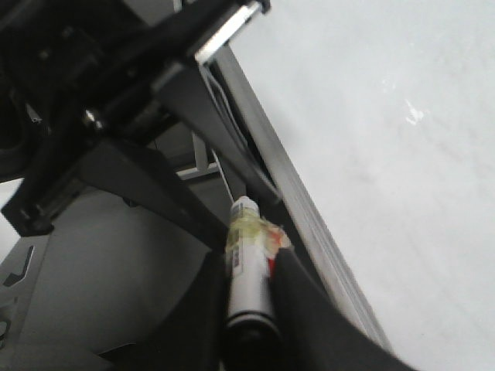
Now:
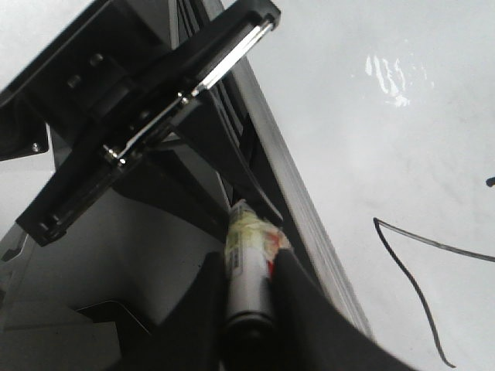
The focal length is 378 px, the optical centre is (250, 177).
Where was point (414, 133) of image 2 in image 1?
[402, 97]
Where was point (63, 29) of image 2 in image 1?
out of view
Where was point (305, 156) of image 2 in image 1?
[296, 142]
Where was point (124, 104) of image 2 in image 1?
moved
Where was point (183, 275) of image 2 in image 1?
hidden
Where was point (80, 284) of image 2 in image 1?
[102, 328]
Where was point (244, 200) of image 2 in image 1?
moved
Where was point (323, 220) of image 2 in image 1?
[317, 205]
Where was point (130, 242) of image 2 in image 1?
[152, 282]
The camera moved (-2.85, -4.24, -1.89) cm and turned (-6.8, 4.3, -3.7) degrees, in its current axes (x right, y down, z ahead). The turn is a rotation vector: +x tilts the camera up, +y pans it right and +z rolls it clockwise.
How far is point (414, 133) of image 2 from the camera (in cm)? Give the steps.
In image 1: (402, 97)
Lens distortion: small
Without the rotation = (402, 97) rotated by (6.8, -4.3, 3.7) degrees = (380, 61)
Parallax in y = 61 - 133 = -72 px
Pixels from centre = 61 - 177 = -116 px
Depth = (focal length * move down - pixels from centre * move ahead) / parallax = (378 * (-4.24) - (-116) * (-1.89)) / (-72) = (-1602.72 - 219.24) / (-72) = -1821.96 / (-72) = 25.3 cm
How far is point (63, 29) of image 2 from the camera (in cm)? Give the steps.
In image 1: out of view, so can't triangulate
Depth by eye ≈ 14.9 cm
